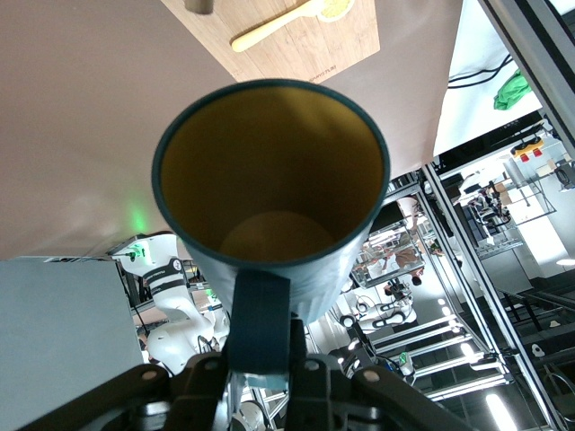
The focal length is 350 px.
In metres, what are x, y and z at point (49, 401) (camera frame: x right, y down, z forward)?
(-0.962, 0.731, 1.383)

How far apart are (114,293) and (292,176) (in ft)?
6.559

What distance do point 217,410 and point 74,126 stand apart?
579 millimetres

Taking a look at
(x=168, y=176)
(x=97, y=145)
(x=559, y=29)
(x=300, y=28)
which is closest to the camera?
(x=168, y=176)

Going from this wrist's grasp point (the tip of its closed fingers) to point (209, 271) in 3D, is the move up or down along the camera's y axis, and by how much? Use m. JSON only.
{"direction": "up", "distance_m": 0.044}

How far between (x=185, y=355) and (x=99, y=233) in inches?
16.99

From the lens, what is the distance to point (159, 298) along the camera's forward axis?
109.5 centimetres

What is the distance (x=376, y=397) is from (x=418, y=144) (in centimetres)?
128.7

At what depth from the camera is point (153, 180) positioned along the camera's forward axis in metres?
0.118

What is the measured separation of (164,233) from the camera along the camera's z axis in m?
1.153

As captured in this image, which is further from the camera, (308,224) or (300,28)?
(300,28)

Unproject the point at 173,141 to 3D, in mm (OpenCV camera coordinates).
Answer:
(-44, -29, 130)

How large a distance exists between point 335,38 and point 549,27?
280mm

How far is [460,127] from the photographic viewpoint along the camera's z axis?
4.198 feet

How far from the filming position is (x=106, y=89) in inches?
19.41

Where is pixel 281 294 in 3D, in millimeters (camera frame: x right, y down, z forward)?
(-3, 23, 106)

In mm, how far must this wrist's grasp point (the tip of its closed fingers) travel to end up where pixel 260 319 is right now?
68

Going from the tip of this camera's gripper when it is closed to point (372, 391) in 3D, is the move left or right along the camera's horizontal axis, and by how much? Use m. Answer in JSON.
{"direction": "right", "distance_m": 0.035}

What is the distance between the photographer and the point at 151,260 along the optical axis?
1.109m

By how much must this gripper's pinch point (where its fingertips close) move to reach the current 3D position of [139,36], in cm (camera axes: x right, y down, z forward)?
(-17.9, -29.2, 26.9)

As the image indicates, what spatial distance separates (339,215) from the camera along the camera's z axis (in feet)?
0.593

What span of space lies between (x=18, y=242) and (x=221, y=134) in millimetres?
932

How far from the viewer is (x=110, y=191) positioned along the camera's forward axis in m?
0.771

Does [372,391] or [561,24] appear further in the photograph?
[561,24]

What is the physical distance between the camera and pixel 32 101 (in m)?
0.466

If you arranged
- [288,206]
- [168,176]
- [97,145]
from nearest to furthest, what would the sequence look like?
[168,176] → [288,206] → [97,145]
